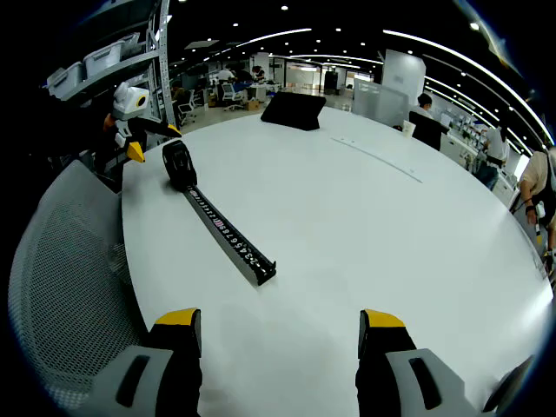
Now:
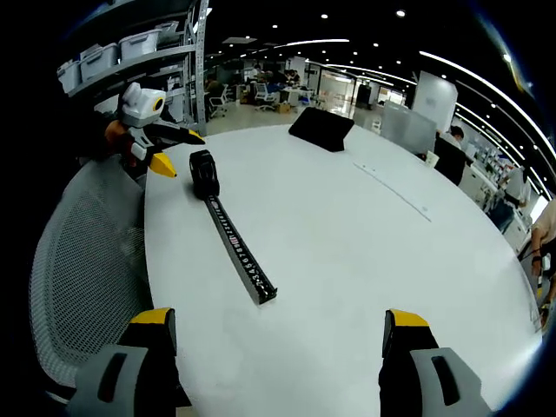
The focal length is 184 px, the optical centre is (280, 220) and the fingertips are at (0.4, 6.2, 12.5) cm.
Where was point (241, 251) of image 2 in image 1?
[227, 232]
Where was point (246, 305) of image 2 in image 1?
[242, 287]
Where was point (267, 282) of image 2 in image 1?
[262, 259]
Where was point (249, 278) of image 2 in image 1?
[242, 258]
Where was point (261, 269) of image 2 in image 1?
[253, 246]
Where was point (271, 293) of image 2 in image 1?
[270, 270]
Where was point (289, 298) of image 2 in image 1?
[290, 272]
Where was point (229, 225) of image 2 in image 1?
[211, 209]
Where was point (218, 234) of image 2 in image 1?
[200, 221]
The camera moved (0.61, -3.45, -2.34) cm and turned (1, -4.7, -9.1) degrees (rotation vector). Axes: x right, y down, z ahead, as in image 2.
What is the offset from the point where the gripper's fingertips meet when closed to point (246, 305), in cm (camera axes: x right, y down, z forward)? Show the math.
Same point in image 1: (242, 287)
Lens distortion: too large to triangulate
Depth by eye: about 20.3 cm
Right of the camera: about -4.2 cm
Down from the camera: about 10.3 cm
From the fingertips = (right, down, depth) - fingertips = (-4.2, 10.3, 20.3) - (0.4, 6.2, 12.5) = (-4.6, 4.1, 7.8) cm
Between the fingers? no
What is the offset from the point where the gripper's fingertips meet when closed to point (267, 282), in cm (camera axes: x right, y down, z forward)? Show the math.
Same point in image 1: (262, 259)
Lens distortion: too large to triangulate
Depth by eye: about 21.7 cm
Right of the camera: about -1.7 cm
Down from the camera: about 7.7 cm
From the fingertips = (right, down, depth) - fingertips = (-1.7, 7.7, 21.7) - (0.4, 6.2, 12.5) = (-2.1, 1.5, 9.2) cm
Between the fingers? no
